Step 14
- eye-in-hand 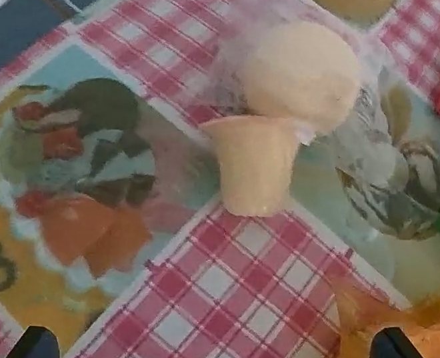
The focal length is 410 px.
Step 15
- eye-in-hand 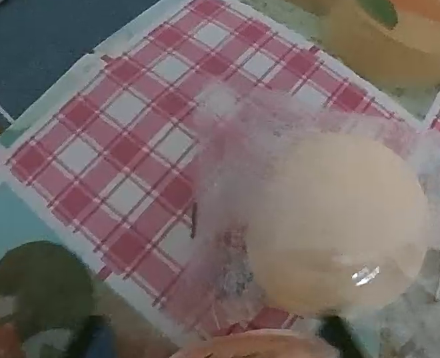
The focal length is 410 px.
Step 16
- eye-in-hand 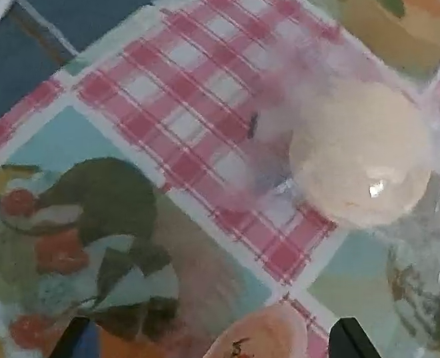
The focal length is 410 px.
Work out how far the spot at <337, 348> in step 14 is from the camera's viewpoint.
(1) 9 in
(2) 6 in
2
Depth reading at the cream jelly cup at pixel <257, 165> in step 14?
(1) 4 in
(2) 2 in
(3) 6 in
3
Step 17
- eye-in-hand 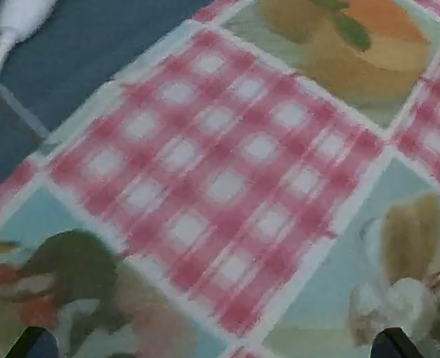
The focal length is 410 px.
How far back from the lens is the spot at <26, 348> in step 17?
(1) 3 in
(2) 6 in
1
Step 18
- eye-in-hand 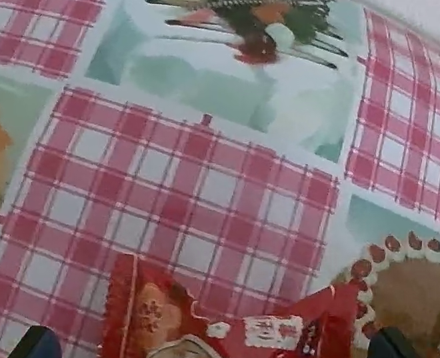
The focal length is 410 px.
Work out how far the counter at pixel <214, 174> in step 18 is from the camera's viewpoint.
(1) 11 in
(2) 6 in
2
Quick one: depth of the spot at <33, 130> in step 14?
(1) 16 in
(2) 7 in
2
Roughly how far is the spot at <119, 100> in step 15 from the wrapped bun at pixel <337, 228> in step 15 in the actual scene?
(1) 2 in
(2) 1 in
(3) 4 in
3
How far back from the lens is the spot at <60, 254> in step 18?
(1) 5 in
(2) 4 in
1
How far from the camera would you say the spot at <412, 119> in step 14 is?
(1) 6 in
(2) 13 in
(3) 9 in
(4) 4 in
3
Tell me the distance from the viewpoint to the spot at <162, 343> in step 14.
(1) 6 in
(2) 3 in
1
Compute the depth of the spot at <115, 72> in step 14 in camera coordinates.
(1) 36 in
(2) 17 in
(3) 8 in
3
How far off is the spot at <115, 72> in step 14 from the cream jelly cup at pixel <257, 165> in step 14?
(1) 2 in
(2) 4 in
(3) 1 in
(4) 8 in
2
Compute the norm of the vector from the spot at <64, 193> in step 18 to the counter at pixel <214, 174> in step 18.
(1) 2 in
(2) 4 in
1
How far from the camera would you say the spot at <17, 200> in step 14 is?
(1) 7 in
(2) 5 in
1
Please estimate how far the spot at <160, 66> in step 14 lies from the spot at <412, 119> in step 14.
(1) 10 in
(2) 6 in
2
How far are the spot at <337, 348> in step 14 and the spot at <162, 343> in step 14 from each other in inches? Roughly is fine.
3 in
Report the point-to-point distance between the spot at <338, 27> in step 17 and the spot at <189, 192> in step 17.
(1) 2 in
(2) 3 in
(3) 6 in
3
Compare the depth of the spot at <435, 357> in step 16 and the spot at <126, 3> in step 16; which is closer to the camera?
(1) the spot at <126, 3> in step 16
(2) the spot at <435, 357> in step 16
2
